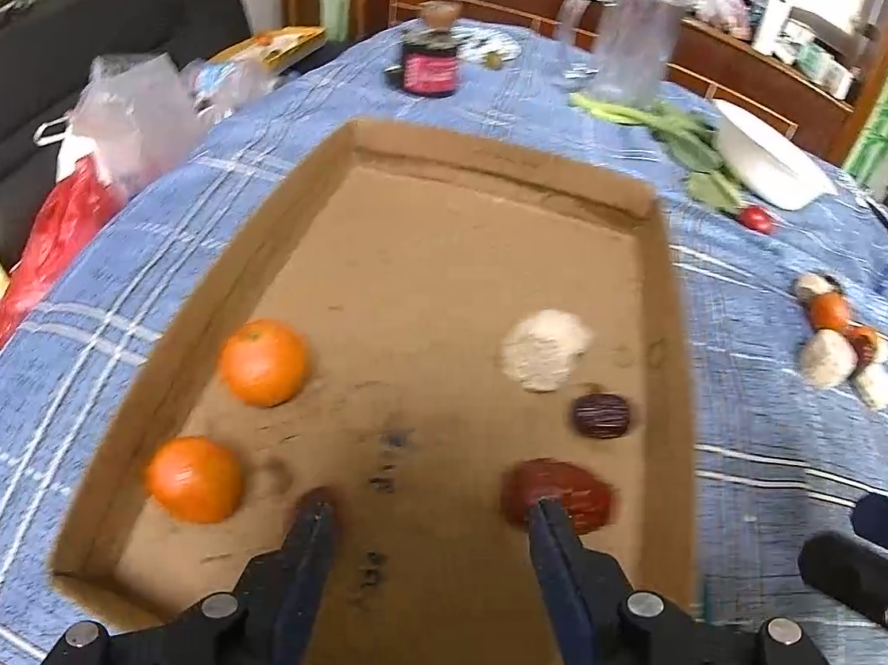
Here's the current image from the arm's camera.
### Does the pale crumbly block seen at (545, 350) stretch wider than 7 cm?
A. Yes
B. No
B.

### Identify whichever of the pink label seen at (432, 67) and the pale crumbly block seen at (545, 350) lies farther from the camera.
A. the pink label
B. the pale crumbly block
A.

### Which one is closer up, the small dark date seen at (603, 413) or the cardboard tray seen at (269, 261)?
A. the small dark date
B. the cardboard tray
A.

